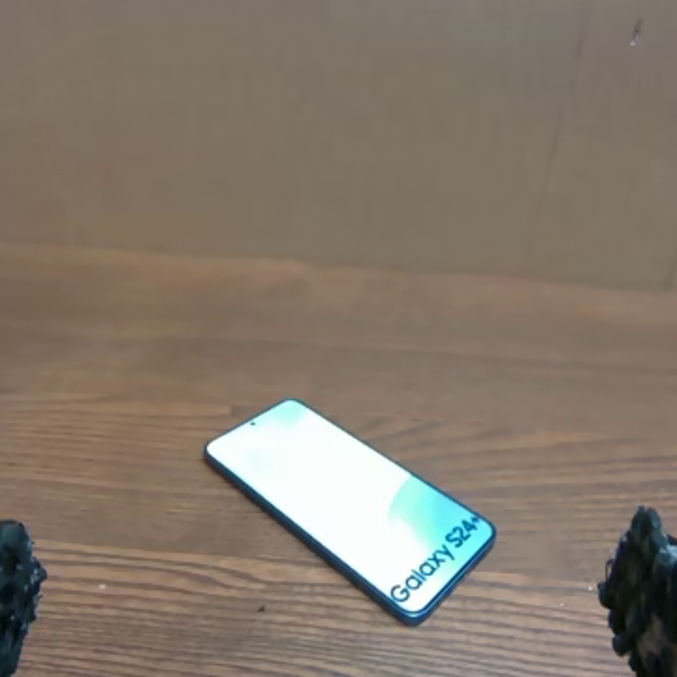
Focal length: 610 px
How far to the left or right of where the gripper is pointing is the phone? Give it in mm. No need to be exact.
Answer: Right by 24 millimeters
